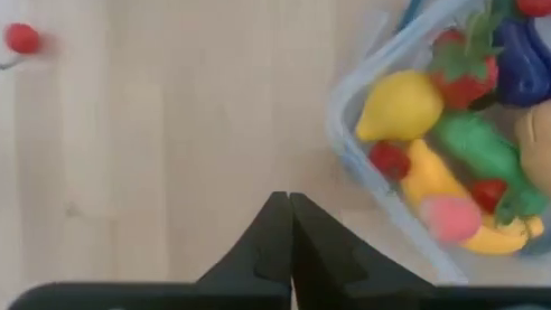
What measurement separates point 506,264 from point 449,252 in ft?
0.13

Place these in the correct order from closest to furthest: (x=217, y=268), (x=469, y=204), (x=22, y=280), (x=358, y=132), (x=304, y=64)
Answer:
(x=217, y=268), (x=469, y=204), (x=358, y=132), (x=304, y=64), (x=22, y=280)

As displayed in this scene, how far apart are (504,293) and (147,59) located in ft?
0.99

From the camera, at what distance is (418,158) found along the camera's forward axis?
9.35 inches

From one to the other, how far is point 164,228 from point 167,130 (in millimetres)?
83

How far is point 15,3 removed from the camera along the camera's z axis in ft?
0.99

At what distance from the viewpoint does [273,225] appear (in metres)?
0.08

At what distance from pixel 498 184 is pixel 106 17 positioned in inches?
12.37

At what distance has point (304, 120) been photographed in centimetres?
28.5

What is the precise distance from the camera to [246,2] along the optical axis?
284 millimetres

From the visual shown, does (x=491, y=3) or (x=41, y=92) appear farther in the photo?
(x=41, y=92)

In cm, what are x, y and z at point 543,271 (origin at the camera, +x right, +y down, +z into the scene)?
(19.3, 8.4, 27.2)

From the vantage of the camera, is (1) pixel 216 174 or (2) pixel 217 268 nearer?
(2) pixel 217 268

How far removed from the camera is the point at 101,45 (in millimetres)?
297

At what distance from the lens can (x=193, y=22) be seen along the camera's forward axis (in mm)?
289

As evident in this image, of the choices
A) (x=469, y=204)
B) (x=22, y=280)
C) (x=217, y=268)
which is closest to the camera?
(x=217, y=268)

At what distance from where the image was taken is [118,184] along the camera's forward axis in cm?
30.3

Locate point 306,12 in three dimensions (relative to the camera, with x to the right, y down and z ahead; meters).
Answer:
(0.023, -0.108, 0.280)

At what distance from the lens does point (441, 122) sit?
0.24m

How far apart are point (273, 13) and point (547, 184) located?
0.21m

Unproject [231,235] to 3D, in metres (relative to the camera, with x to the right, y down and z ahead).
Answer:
(-0.037, 0.066, 0.296)

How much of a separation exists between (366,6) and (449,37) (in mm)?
71
